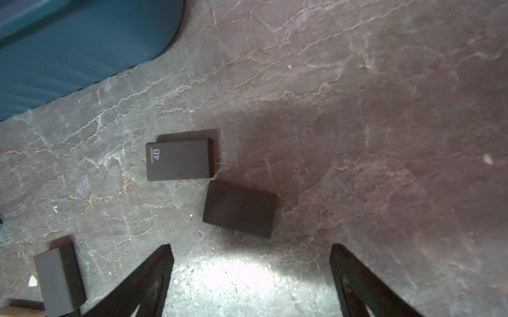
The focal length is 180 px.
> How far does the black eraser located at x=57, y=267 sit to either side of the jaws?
0.142m to the left.
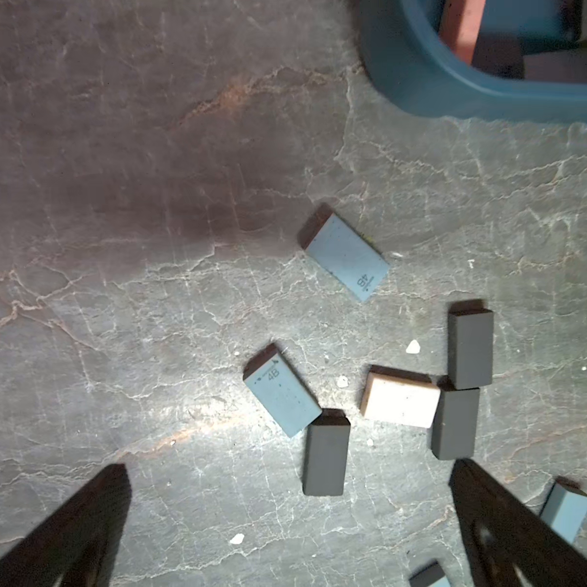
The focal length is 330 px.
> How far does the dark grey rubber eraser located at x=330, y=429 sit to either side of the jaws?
0.024m to the right.
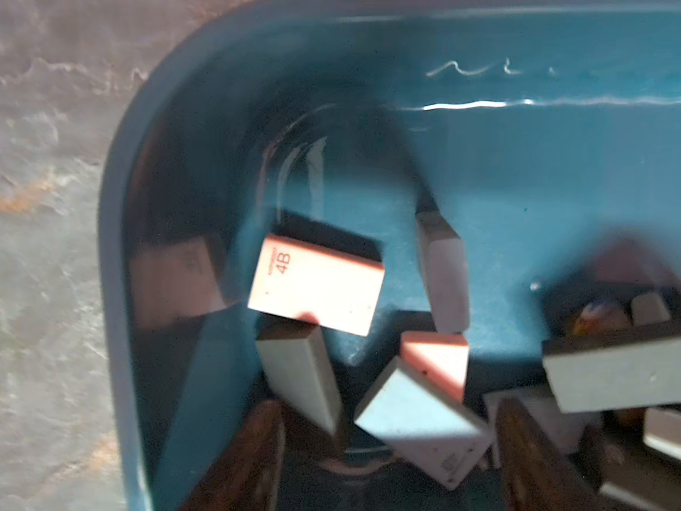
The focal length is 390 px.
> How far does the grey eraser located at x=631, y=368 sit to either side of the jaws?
0.080m to the right.
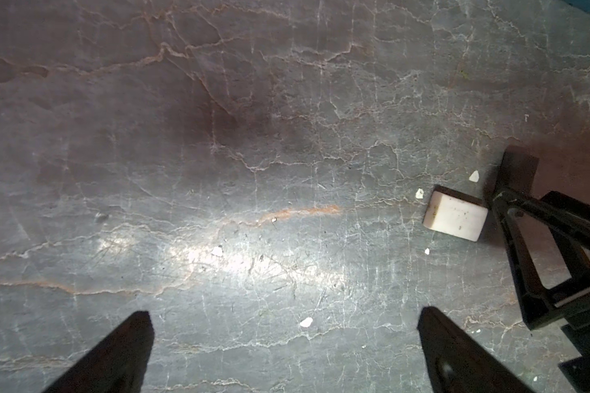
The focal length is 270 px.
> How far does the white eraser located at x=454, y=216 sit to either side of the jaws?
0.120m to the right.
